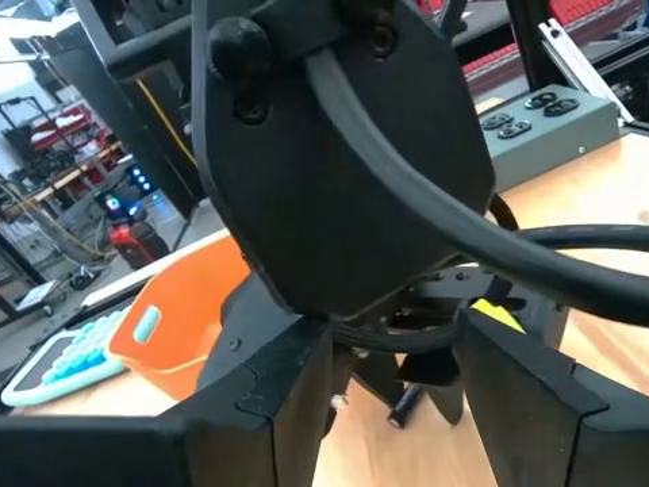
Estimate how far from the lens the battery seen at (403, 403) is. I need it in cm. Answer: In camera coordinates, the battery seen at (403, 403) has a depth of 25 centimetres.
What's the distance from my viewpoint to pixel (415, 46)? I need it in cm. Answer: The depth of pixel (415, 46) is 9 centimetres.
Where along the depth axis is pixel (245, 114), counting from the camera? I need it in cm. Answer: The depth of pixel (245, 114) is 8 centimetres.
